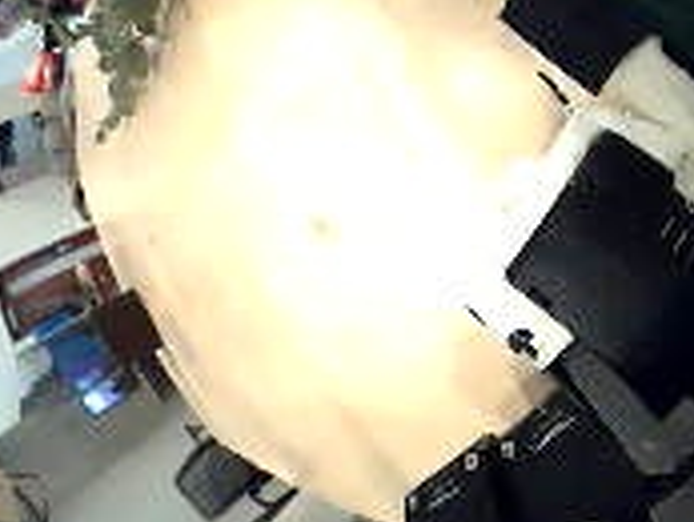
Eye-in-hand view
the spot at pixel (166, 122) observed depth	16.5 centimeters.
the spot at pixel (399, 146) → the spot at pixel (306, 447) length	25.4 centimeters.
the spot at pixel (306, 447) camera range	23.8 centimeters.
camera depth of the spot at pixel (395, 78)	7.0 centimeters.
